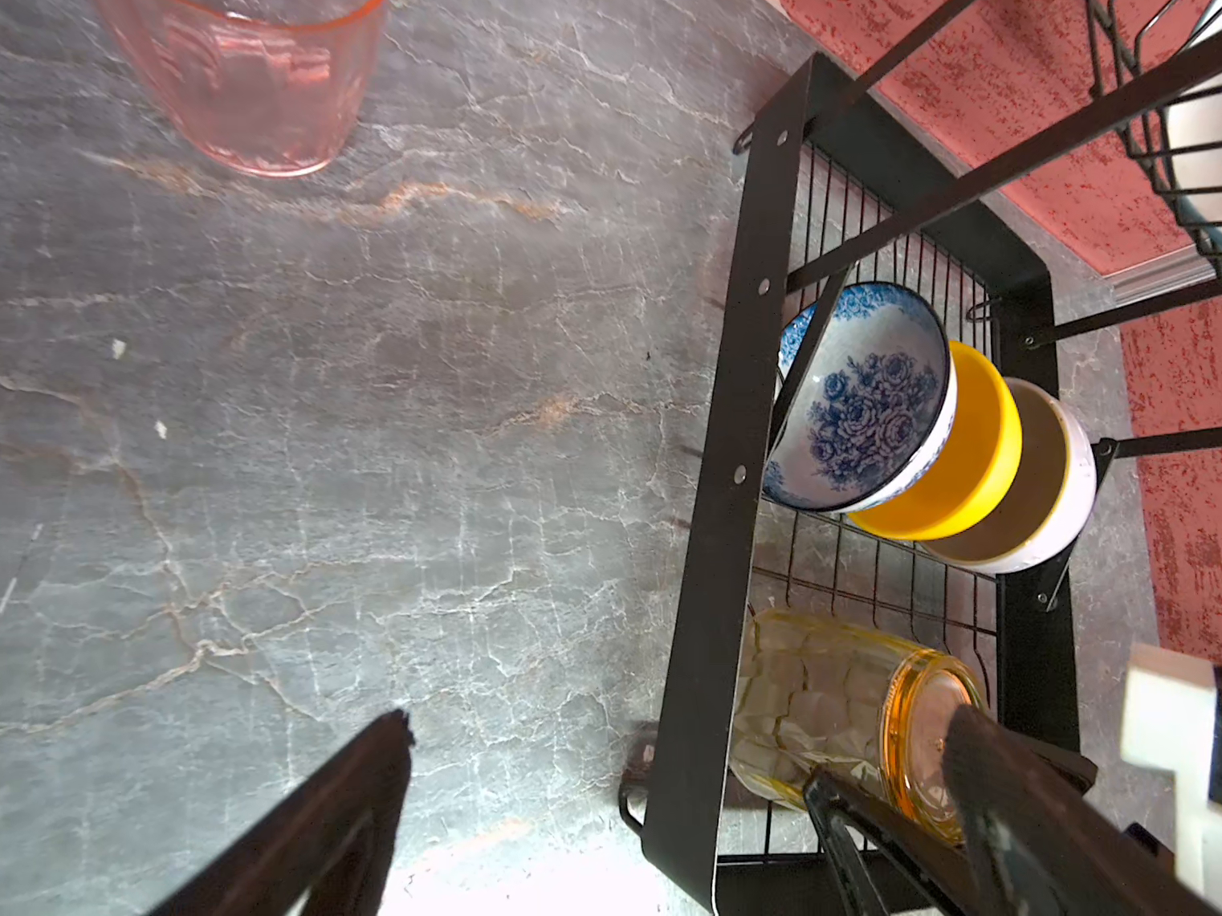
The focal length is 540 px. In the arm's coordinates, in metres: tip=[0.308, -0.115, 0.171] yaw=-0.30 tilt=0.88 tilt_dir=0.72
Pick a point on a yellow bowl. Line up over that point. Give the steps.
Yellow bowl: at (969, 476)
Where the gripper would land: (464, 649)
Error right in the picture ≈ 0.212 m
Error up in the picture ≈ 0.071 m
Picture right, in the arm's axes = (cos(yaw), sin(yaw)) = (cos(-0.30), sin(-0.30)) = (0.955, -0.296)
Picture up, in the arm's axes = (-sin(yaw), cos(yaw)) = (0.296, 0.955)
Move = error right × picture right + error up × picture up = 0.212 × (0.955, -0.296) + 0.071 × (0.296, 0.955) = (0.223, 0.005) m
New position = tip + move = (0.308, -0.115) + (0.223, 0.005) = (0.531, -0.110) m
Distance to move = √(0.223² + 0.005²) = 0.223 m
Lined up before moving (within 0.02 m)? 0.223 ≥ 0.02, so no
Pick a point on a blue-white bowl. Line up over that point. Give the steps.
Blue-white bowl: at (873, 412)
Where the gripper would land: (464, 649)
Error right in the picture ≈ 0.198 m
Error up in the picture ≈ 0.111 m
Picture right, in the arm's axes = (cos(yaw), sin(yaw)) = (cos(-0.30), sin(-0.30)) = (0.955, -0.296)
Picture up, in the arm's axes = (-sin(yaw), cos(yaw)) = (0.296, 0.955)
Move = error right × picture right + error up × picture up = 0.198 × (0.955, -0.296) + 0.111 × (0.296, 0.955) = (0.222, 0.047) m
New position = tip + move = (0.308, -0.115) + (0.222, 0.047) = (0.530, -0.068) m
Distance to move = √(0.222² + 0.047²) = 0.227 m
Lined up before moving (within 0.02 m)? 0.227 ≥ 0.02, so no
